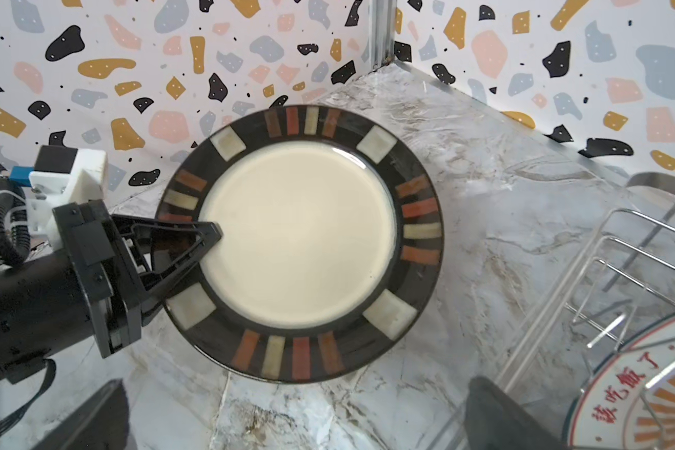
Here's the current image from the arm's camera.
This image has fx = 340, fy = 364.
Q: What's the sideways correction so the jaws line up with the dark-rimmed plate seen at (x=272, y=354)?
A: 0.014 metres left
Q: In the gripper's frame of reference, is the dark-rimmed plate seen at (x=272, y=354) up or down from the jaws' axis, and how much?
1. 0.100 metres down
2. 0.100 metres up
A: 1. 0.100 metres down
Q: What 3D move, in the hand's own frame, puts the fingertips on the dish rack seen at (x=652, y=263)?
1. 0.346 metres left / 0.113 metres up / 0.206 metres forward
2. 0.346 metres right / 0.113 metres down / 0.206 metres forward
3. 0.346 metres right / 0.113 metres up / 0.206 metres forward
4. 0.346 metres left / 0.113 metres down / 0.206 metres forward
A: 2. 0.346 metres right / 0.113 metres down / 0.206 metres forward
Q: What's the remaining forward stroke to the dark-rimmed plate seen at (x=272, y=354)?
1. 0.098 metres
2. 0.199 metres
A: 1. 0.098 metres
